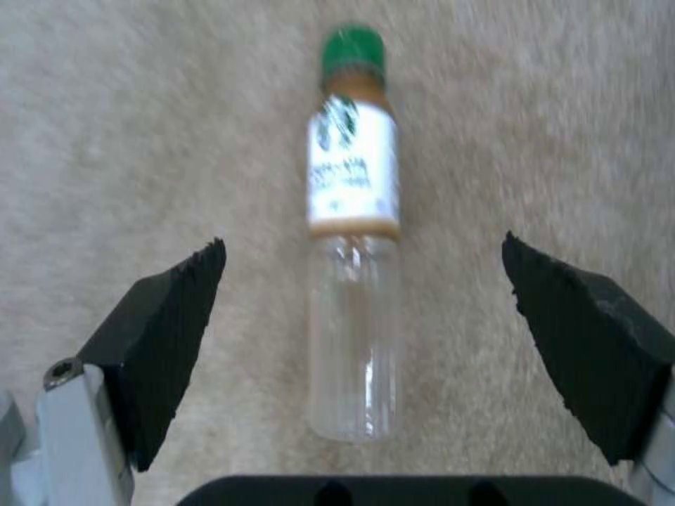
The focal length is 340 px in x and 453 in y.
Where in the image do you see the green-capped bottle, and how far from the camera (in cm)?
[354, 280], 21.0 cm

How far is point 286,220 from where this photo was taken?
260 millimetres

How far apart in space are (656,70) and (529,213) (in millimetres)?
124

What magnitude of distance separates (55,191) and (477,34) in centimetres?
34.0

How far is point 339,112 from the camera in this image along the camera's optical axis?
210 millimetres

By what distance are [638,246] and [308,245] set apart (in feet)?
0.78

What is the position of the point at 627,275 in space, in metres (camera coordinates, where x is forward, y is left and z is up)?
(0.245, -0.208, -0.014)

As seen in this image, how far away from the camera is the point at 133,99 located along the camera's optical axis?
0.894 feet

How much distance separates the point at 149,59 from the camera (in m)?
0.27

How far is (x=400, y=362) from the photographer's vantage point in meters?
0.25

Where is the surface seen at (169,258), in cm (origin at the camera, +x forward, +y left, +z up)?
(26.1, 12.7, -0.4)

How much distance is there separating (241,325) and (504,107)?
232 millimetres

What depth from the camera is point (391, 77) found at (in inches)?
10.43

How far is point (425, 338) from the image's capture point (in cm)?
24.9

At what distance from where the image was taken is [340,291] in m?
0.21
